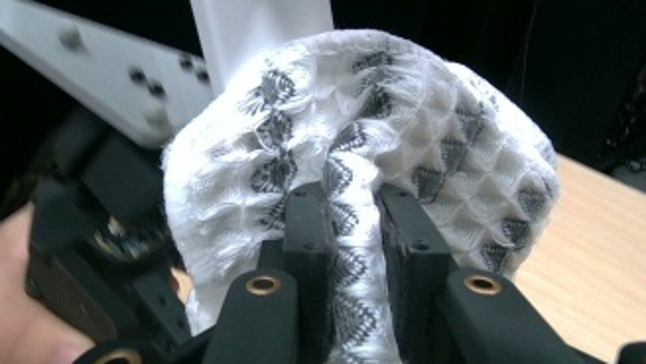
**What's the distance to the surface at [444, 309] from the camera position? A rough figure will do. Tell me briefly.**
Roughly 7 centimetres.

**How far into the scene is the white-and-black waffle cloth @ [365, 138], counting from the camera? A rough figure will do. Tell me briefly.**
Estimated at 10 centimetres.

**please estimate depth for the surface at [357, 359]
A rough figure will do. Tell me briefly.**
Somewhere near 8 centimetres.

